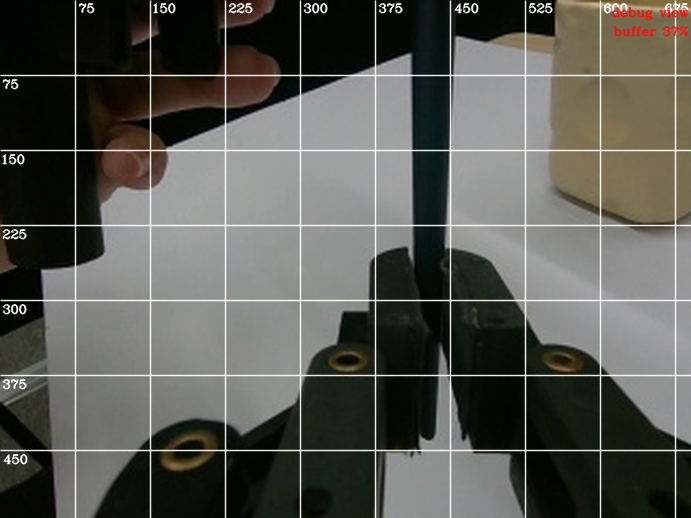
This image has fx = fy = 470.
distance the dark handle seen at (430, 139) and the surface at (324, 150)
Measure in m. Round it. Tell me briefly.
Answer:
They're about 0.33 meters apart.
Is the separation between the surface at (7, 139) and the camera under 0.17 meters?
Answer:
Yes
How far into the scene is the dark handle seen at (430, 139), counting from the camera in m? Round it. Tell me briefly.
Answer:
The camera is 0.08 meters from the dark handle seen at (430, 139).
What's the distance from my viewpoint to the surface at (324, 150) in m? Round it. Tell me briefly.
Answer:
It's about 0.40 meters away.
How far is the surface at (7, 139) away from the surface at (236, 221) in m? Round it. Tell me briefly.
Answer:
It's about 0.21 meters.
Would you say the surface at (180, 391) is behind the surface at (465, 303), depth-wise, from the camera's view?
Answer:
Yes
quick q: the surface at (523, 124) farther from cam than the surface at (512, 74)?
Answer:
No
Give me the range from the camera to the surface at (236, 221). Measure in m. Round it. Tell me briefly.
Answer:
It's roughly 0.34 meters from the lens.
